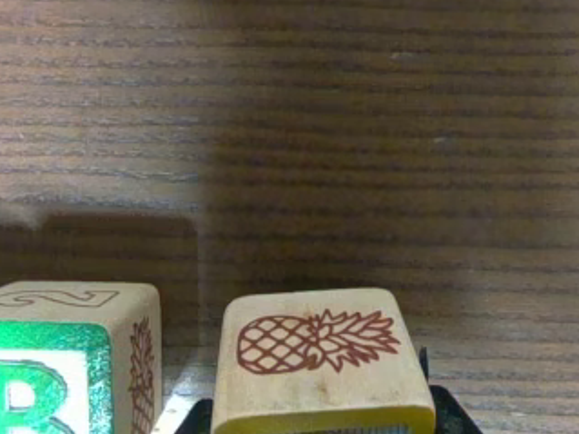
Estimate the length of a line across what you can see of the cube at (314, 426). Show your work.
Actual span: about 2.9 cm
Edges: (212, 429), (432, 423)
Apparent span = sqrt((432 - 212)^2 + (429 - 423)^2) = 220 px
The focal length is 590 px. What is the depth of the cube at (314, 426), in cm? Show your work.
Distance from the camera = focal length * actual span / apparent span = 590 * 2.9 / 220 = 7.8 cm
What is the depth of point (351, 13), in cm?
11.1
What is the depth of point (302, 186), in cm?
11.5
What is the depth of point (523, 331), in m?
0.12
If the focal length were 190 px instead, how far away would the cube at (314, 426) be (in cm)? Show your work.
Distance from the camera = focal length * actual span / apparent span = 190 * 2.9 / 220 = 2.5 cm
